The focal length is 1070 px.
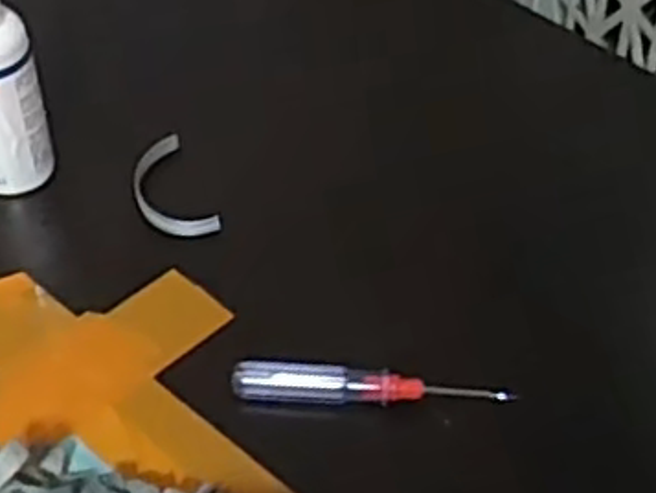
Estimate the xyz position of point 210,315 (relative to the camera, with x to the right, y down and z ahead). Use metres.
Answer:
(-0.054, 0.032, 0.501)

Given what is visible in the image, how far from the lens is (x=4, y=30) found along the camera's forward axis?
0.50 m

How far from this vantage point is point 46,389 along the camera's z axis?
471 mm

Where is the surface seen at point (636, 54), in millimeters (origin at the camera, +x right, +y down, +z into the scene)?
(265, -165, 900)

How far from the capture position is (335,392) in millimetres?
464

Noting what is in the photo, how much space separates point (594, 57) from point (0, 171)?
38.2 centimetres

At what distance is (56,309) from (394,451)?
0.23m

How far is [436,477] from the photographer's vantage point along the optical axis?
0.61m

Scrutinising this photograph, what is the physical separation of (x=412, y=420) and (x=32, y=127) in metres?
0.26

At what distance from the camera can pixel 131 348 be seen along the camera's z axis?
48.5 centimetres

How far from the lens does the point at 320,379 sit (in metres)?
0.47

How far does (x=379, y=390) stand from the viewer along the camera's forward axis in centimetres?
46.5

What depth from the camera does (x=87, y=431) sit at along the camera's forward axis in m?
0.46

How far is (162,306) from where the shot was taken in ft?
1.66

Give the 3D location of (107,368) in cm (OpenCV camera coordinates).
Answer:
(-9.5, 5.3, 47.8)
